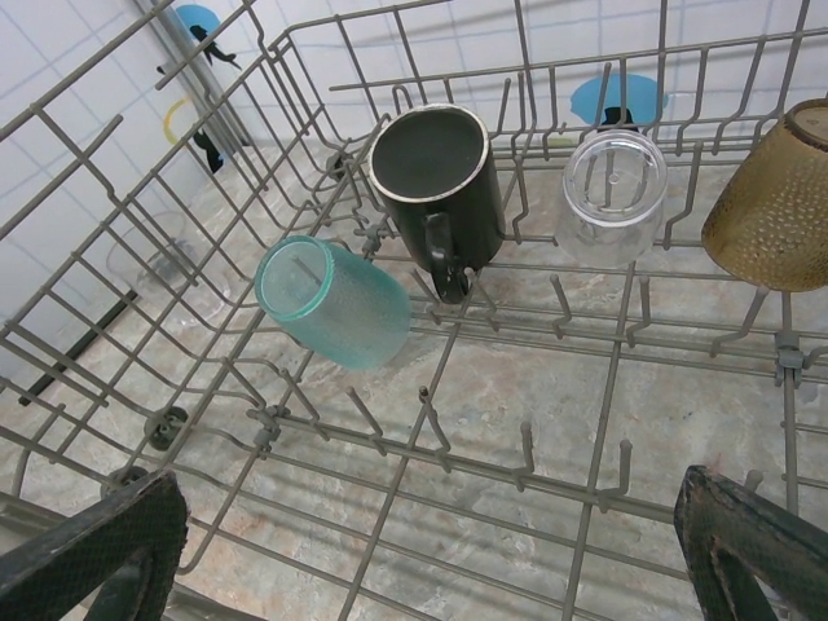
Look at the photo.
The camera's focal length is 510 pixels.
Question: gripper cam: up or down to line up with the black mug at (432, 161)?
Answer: up

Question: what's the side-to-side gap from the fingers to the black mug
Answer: 3 millimetres to the right

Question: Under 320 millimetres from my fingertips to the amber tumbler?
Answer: yep

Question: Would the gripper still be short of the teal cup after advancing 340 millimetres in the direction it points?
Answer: nope

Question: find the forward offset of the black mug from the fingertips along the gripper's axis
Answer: 260 millimetres

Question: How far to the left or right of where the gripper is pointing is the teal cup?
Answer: 55 millimetres to the left

